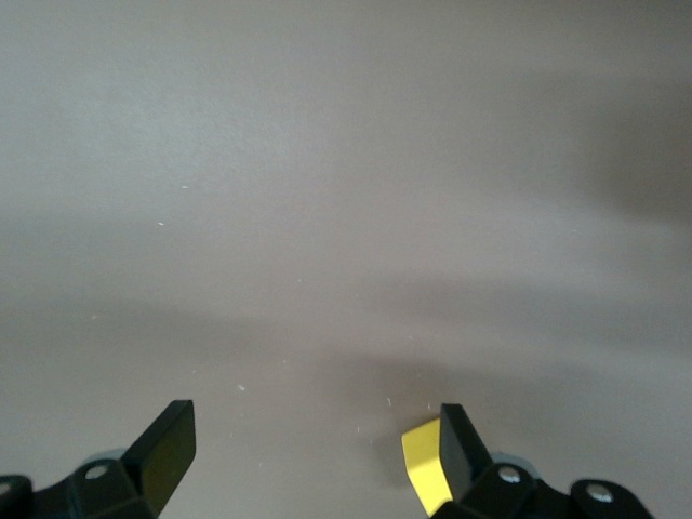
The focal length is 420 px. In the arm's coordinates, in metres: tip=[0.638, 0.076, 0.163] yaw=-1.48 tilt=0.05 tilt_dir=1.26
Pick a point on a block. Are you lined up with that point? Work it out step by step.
Block: pixel (426, 466)
Where the gripper would land: (341, 316)
Gap right in the image ≈ 0.060 m
Gap up in the image ≈ -0.097 m
Image right, in the arm's axes = (cos(yaw), sin(yaw)) = (cos(-1.48), sin(-1.48)) = (0.091, -0.996)
Image up, in the arm's axes = (-sin(yaw), cos(yaw)) = (0.996, 0.091)
Move = gap right × image right + gap up × image up = 0.060 × (0.091, -0.996) + (-0.097) × (0.996, 0.091) = (-0.091, -0.069) m
Target = tip + move = (0.638, 0.076) + (-0.091, -0.069) = (0.547, 0.007) m
Length of the move = √((-0.091)² + (-0.069)²) = 0.114 m
Lined up (within 0.02 m)? 0.114 ≥ 0.02, so no
